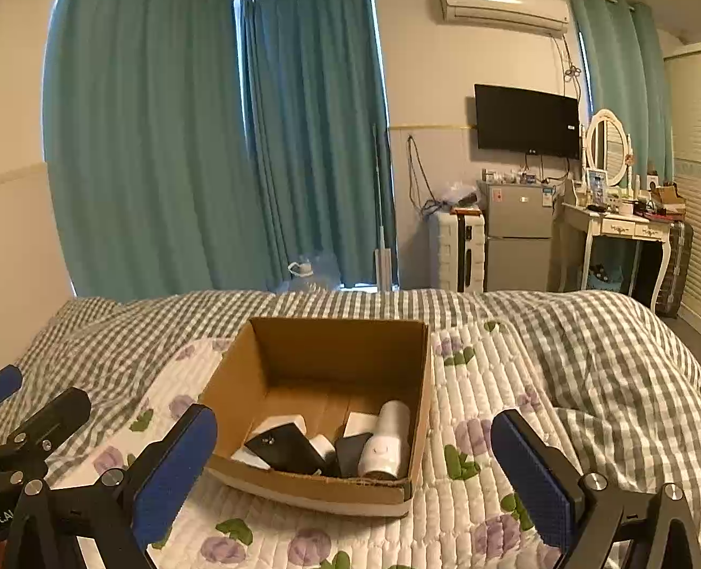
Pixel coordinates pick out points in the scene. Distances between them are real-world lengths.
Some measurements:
Between point (574, 189) and point (565, 302), the distance is 175 centimeters.
Relative to point (565, 302), point (123, 204) is further back by 66 centimeters.
Seen from the camera, point (574, 189) lies at a depth of 162 centimeters.
Taking depth into account, point (123, 204) and point (314, 466) are 126 centimeters apart.
The depth of point (253, 195) is 212 centimeters.
Straight-line distance, point (542, 231) to point (253, 195): 182 centimeters.
